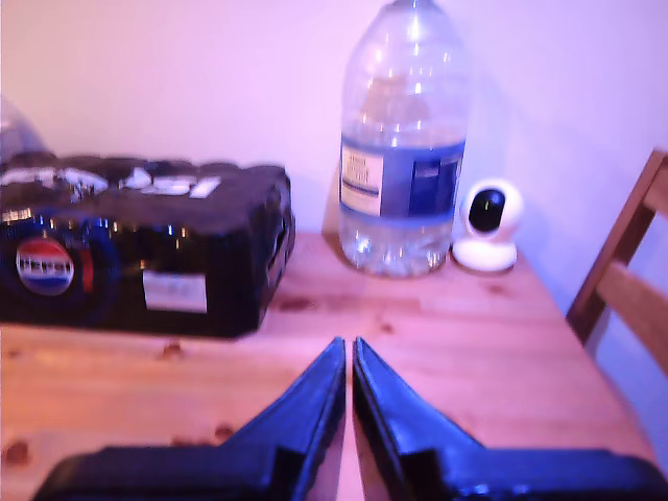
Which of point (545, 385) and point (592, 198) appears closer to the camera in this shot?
point (545, 385)

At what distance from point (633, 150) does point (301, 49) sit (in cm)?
46.0

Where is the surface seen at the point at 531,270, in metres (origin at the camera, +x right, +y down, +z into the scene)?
(0.256, 0.024, 0.638)

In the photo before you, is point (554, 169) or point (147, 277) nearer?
point (147, 277)

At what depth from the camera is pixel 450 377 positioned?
43.8 centimetres

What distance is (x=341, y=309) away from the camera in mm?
538

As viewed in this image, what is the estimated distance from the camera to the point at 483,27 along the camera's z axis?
0.580 m

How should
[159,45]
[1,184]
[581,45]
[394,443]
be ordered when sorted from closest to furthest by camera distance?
[394,443], [1,184], [581,45], [159,45]

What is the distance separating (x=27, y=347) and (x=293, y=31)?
1.533 ft

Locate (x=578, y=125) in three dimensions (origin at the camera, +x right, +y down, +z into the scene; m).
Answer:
(0.314, -0.169, 0.628)

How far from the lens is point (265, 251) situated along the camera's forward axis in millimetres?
512

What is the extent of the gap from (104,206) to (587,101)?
0.593 m

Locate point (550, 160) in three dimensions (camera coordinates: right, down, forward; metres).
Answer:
(0.286, -0.127, 0.648)

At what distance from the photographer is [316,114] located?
0.646m

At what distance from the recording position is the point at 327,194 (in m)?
0.700

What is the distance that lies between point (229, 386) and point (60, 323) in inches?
8.05

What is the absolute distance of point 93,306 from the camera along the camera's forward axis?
0.472m

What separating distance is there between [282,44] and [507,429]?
514mm

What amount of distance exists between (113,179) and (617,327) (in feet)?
2.300

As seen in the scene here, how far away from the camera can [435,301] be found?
560 millimetres

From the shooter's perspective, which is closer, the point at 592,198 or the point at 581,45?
the point at 581,45

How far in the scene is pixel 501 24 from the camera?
577 millimetres

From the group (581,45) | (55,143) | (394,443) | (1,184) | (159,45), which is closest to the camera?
(394,443)
